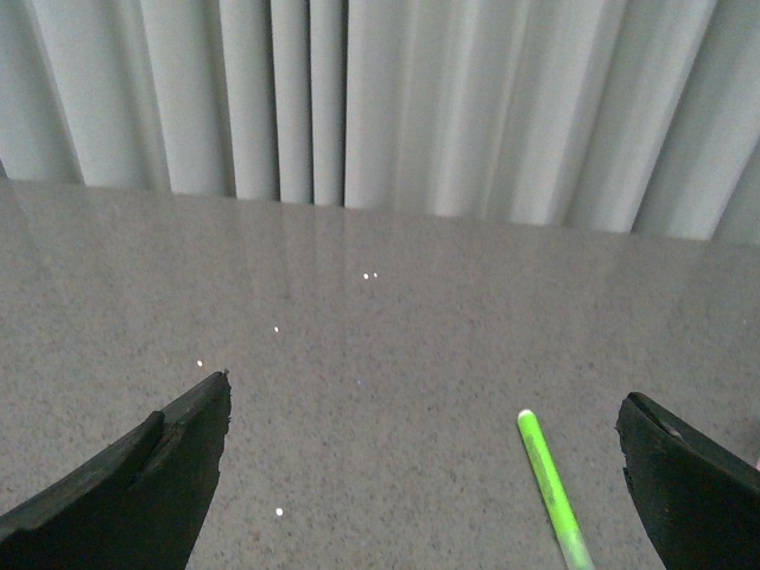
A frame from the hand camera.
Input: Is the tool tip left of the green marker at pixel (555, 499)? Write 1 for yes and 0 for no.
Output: 1
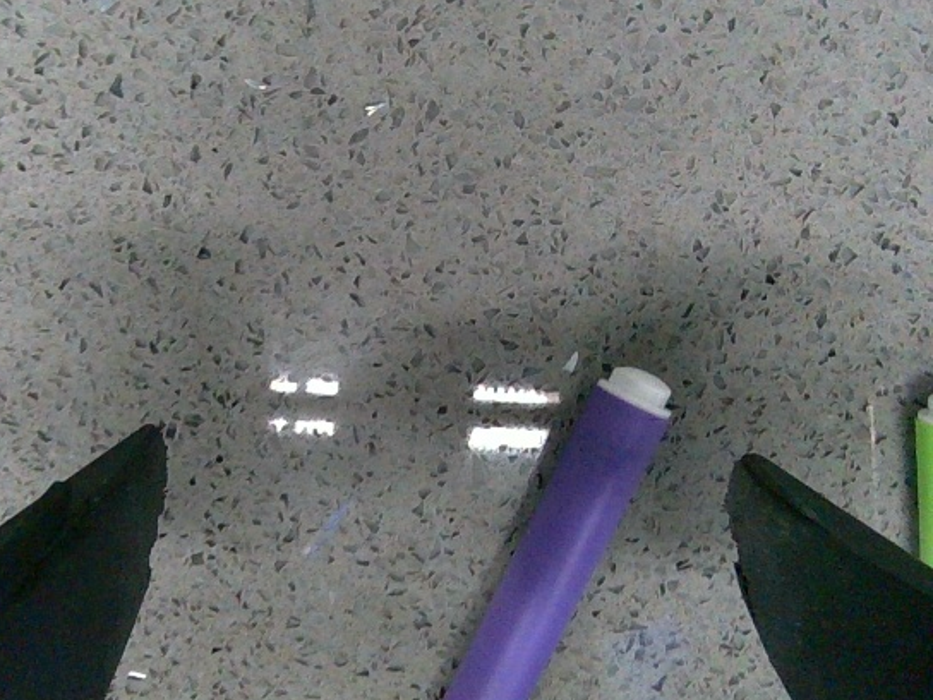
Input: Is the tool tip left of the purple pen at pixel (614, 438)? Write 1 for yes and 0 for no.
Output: 1
